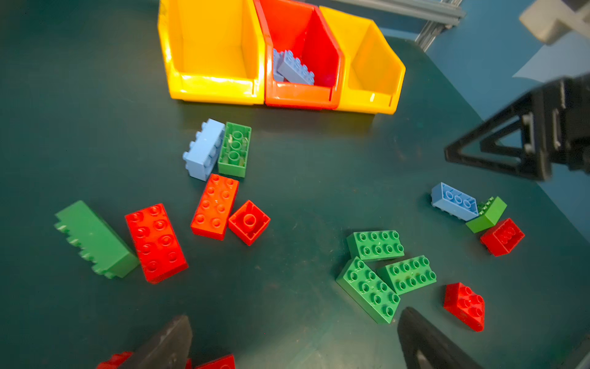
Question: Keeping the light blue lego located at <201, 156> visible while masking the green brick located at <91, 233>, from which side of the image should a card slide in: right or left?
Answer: left

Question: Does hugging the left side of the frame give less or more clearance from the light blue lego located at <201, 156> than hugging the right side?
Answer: less

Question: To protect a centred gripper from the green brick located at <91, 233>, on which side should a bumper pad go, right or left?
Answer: left

